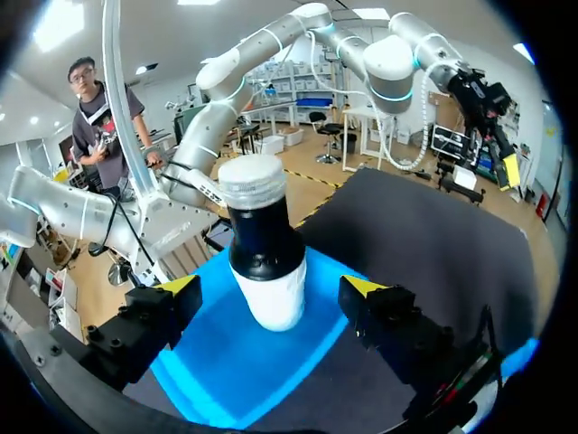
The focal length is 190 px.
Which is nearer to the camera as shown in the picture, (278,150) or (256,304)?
(256,304)

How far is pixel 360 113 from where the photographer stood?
1.683 meters

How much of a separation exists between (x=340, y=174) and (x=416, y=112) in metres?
2.609

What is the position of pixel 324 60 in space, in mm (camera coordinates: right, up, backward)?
(988, 3244, -3051)

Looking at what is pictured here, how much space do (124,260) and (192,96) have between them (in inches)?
209.77

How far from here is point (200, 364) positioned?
16.4cm

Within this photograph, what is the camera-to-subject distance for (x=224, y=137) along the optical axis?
504 mm

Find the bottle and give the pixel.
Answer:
(264,245)

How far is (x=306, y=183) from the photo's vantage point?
1997 millimetres

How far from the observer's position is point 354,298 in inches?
3.58

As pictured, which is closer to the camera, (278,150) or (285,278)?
(285,278)

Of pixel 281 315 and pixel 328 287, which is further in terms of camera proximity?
pixel 328 287

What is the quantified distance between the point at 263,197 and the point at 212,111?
1.588 feet

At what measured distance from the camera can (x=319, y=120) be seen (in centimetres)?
234.9

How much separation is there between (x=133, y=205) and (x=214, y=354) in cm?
38.5

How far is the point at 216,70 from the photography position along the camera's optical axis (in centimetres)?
38.5

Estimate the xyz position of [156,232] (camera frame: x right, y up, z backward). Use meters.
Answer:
(-0.289, -0.050, -0.386)

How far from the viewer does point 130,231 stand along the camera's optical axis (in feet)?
1.154
